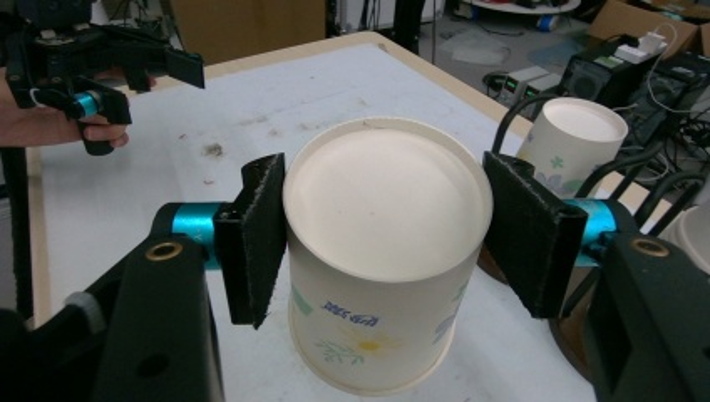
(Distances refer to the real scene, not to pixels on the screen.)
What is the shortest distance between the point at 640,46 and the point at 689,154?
53.4 centimetres

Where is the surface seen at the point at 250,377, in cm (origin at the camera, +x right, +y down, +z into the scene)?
(-7.1, 12.0, 24.6)

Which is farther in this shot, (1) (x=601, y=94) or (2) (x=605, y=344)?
(1) (x=601, y=94)

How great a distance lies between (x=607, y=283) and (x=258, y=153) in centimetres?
39.0

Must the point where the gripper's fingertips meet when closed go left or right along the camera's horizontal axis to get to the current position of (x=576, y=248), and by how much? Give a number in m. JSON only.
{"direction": "right", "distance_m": 0.036}

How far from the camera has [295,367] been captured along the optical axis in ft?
0.824

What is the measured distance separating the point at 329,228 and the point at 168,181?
350mm

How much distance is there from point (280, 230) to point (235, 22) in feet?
6.309

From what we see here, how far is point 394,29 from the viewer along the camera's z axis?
4.663 ft

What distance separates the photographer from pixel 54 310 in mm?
276

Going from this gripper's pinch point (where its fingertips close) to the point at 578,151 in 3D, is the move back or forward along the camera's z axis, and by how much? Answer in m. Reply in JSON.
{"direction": "forward", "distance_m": 0.117}

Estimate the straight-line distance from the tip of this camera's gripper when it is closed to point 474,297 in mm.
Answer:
214

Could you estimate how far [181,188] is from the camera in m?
0.374

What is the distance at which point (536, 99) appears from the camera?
26.8 cm

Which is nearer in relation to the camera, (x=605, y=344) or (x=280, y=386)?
(x=605, y=344)

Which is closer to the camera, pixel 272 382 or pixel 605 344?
pixel 605 344

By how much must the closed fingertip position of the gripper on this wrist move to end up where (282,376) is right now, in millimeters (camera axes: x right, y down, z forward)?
(-58, 113, 135)

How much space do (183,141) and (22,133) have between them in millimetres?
143

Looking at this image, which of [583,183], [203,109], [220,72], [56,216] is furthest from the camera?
[220,72]

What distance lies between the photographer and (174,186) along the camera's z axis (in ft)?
1.229

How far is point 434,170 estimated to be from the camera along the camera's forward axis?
9.5 centimetres

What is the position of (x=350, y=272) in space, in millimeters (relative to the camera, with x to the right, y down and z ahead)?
(-1, 16, 79)

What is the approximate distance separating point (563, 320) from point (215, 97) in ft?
1.563

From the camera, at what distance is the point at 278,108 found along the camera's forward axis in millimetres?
487

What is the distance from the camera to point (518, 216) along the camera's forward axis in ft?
0.277

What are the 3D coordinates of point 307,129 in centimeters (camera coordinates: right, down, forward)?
(-5.9, -8.8, 45.4)

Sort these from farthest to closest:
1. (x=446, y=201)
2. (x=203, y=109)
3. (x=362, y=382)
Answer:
(x=203, y=109)
(x=362, y=382)
(x=446, y=201)
